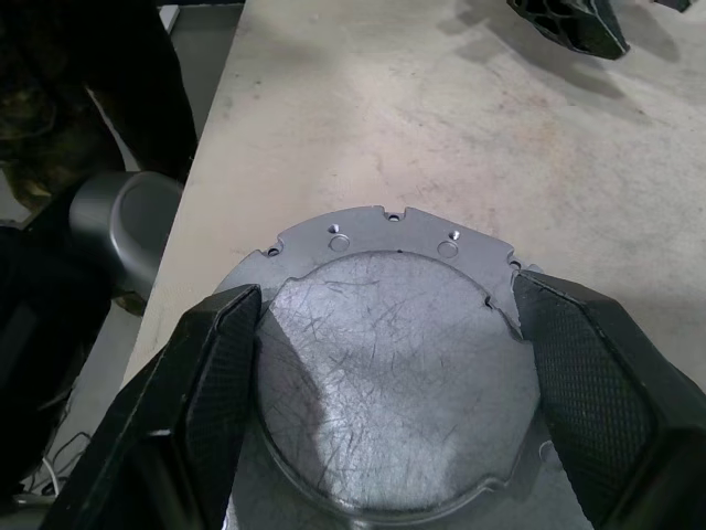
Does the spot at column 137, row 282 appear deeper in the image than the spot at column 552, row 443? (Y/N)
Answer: Y
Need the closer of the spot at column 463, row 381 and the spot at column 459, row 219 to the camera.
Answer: Between the spot at column 459, row 219 and the spot at column 463, row 381, the nearer to the camera turns out to be the spot at column 463, row 381.
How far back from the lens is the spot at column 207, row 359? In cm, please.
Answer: The spot at column 207, row 359 sits 6.9 centimetres from the camera.
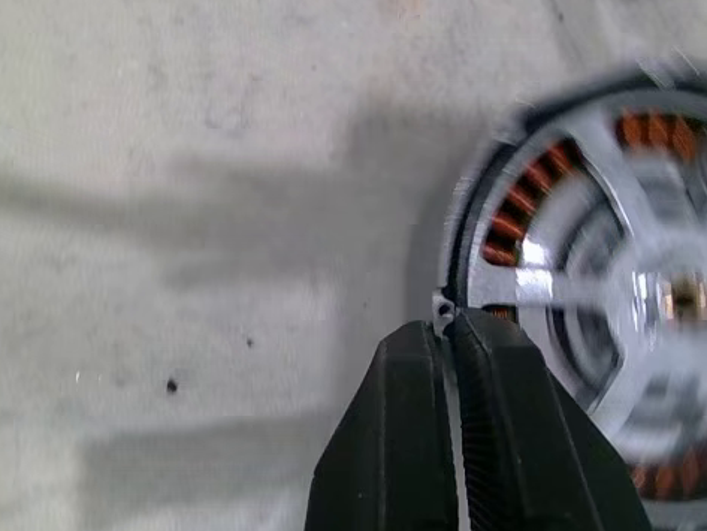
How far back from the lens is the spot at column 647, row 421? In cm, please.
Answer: The spot at column 647, row 421 sits 10.7 centimetres from the camera.
